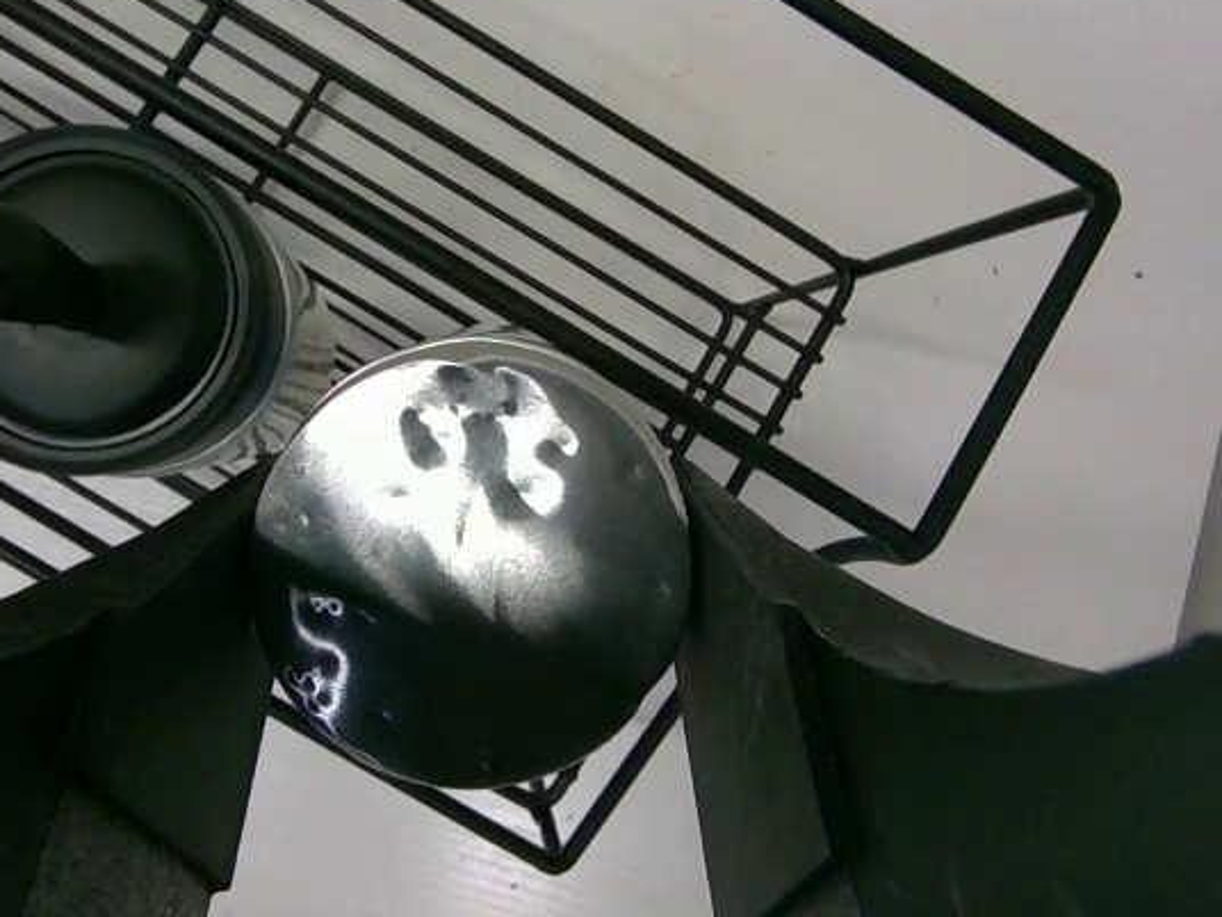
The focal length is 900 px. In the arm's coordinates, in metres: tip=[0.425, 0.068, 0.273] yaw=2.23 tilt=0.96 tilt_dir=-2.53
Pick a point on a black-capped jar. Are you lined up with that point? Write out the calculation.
Black-capped jar: pixel (108, 302)
Going straight down, the gripper lands at: (477, 477)
Gap right in the picture ≈ -0.062 m
Gap up in the picture ≈ 0.029 m
Picture right, in the arm's axes = (cos(yaw), sin(yaw)) = (cos(2.23), sin(2.23)) = (-0.612, 0.790)
Picture up, in the arm's axes = (-sin(yaw), cos(yaw)) = (-0.790, -0.612)
Move = gap right × picture right + gap up × picture up = -0.062 × (-0.612, 0.790) + 0.029 × (-0.790, -0.612) = (0.015, -0.067) m
Goal = tip + move = (0.425, 0.068) + (0.015, -0.067) = (0.440, 0.001) m
Distance to move = √(0.015² + (-0.067)²) = 0.069 m
Lined up (within 0.02 m)? 0.069 ≥ 0.02, so no
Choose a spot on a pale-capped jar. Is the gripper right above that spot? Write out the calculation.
Pale-capped jar: pixel (475, 553)
Going straight down, the gripper lands at: (477, 477)
Gap right in the picture ≈ -0.001 m
Gap up in the picture ≈ -0.008 m
Picture right, in the arm's axes = (cos(yaw), sin(yaw)) = (cos(2.23), sin(2.23)) = (-0.612, 0.790)
Picture up, in the arm's axes = (-sin(yaw), cos(yaw)) = (-0.790, -0.612)
Move = gap right × picture right + gap up × picture up = -0.001 × (-0.612, 0.790) + (-0.008) × (-0.790, -0.612) = (0.007, 0.004) m
Goal = tip + move = (0.425, 0.068) + (0.007, 0.004) = (0.432, 0.072) m
Distance to move = √(0.007² + 0.004²) = 0.008 m
Lined up (within 0.02 m)? 0.008 < 0.02, so yes
